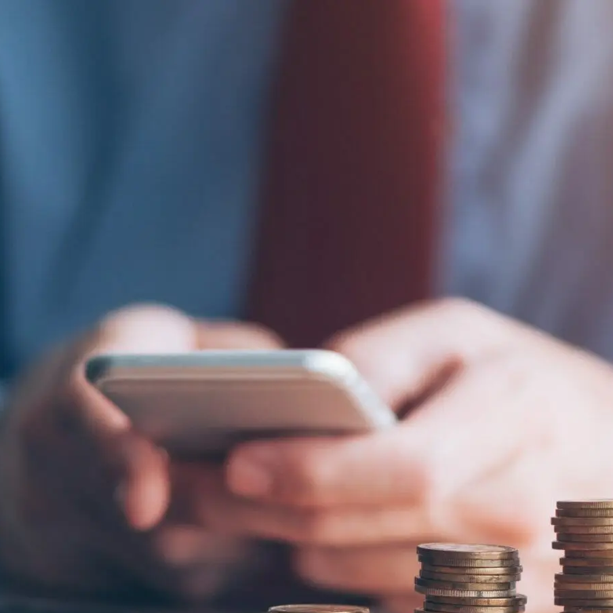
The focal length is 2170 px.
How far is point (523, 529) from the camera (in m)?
0.580
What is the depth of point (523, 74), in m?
0.855
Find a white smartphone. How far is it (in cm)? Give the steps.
Location: (237, 397)
Opposite edges: (86, 376), (386, 405)
Apparent size = √((386 − 86)² + (405 − 376)²) = 301 px
Real size ≈ 6.9 cm
Distance from the camera = focal length × real size / apparent size = 2170 × 6.9 / 301 = 49.7 cm
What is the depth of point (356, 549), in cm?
56.9
